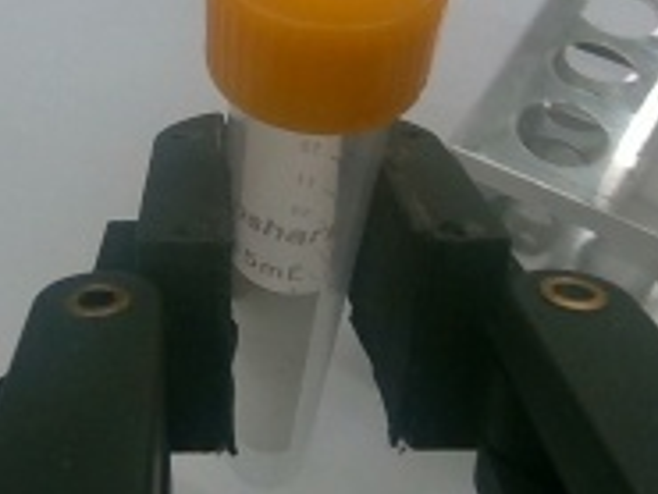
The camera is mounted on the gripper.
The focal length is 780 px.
Out of the spot at (318,97) and the spot at (588,69), which is closer in?

spot at (318,97)

Report the depth value at the spot at (453,225). Report lengths in cm. Digits only.

8.1

So how much further back is the spot at (343,332) than the spot at (489,371), then? Report lengths in cm. Digits only.

12.9

